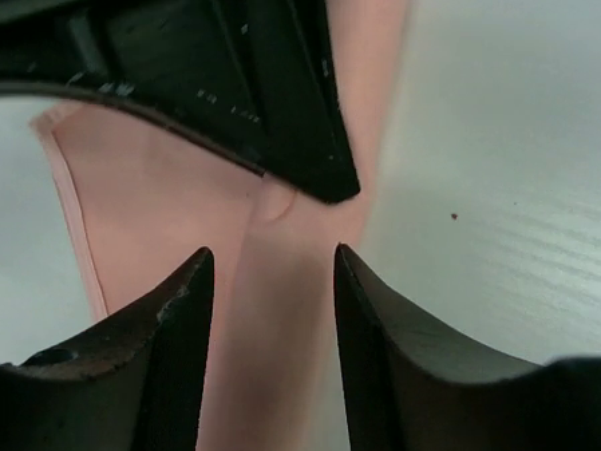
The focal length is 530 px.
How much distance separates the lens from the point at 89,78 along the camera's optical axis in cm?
11.6

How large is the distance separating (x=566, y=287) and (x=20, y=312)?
0.21 m

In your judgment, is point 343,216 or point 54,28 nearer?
point 54,28

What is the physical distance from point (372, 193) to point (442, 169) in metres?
0.03

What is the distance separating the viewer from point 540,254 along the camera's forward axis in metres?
0.17

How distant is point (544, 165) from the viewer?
0.557 ft

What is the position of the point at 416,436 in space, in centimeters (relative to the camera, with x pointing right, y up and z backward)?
(1.4, -2.6, -6.6)

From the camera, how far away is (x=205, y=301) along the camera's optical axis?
0.414ft

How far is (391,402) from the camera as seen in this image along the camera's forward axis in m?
0.08

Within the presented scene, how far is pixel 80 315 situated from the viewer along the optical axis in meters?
0.21

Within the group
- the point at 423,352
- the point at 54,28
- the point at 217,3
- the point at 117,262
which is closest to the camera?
the point at 423,352

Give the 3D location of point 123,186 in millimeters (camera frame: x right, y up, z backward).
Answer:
(-76, 17, -220)

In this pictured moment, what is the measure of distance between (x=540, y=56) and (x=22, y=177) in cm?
22.5

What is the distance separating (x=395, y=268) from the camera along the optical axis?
17.9 centimetres

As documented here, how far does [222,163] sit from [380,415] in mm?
139

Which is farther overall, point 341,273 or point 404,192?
point 404,192

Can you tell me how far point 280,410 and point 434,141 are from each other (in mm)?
104

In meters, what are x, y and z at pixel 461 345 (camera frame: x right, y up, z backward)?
(0.025, -0.019, -0.085)

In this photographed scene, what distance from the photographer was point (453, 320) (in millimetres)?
170

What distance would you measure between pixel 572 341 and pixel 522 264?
0.084 ft

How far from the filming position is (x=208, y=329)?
133 mm

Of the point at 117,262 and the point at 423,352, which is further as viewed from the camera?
the point at 117,262

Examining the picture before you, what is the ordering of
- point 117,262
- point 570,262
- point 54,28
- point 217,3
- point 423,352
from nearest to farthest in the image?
point 423,352 < point 54,28 < point 217,3 < point 570,262 < point 117,262
